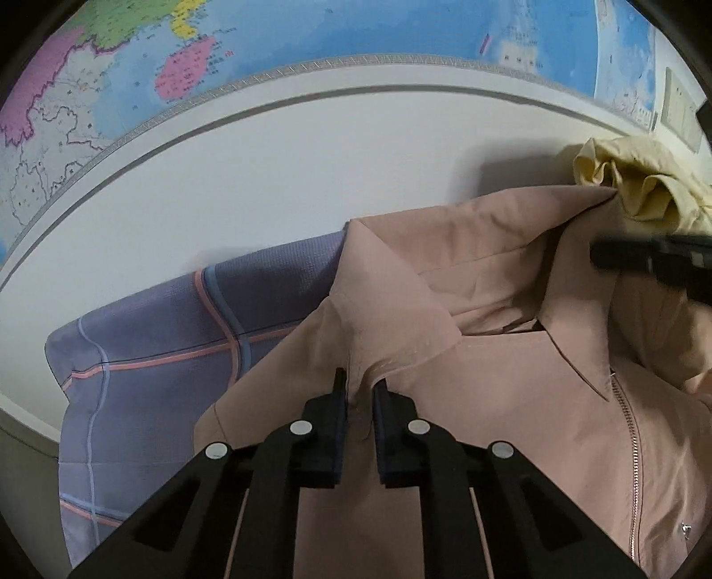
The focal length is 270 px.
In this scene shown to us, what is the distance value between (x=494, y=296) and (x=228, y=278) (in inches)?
7.42

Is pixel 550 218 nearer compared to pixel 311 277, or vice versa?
pixel 550 218

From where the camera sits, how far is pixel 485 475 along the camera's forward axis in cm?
5.9

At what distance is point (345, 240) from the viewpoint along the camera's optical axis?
0.181 metres

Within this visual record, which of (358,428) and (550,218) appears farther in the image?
(550,218)

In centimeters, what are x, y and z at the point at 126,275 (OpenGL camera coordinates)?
(-20.2, 2.3, -17.8)

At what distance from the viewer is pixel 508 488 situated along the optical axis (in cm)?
4.7

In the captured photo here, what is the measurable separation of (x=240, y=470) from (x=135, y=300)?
0.654ft

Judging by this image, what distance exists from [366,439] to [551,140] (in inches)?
10.66

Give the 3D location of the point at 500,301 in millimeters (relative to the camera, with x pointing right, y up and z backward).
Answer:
(103, 0, -174)

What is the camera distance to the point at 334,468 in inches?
2.54

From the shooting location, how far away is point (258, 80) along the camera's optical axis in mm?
113

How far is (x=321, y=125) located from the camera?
0.145 metres

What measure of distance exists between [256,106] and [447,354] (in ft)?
0.596

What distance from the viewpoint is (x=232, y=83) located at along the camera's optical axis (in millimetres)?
110

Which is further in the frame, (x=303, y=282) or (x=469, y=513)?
(x=303, y=282)

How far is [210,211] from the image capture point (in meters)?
0.168

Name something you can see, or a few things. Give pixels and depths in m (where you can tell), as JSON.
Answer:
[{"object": "metal zip", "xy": [634, 450]}, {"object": "salmon-pink zip-front jacket", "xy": [511, 356]}, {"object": "purple checked pillow", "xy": [177, 329], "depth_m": 0.186}, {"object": "pointed collar", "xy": [400, 307]}, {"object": "white wall", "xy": [266, 177], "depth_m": 0.163}, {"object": "coloured map", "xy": [311, 35]}]
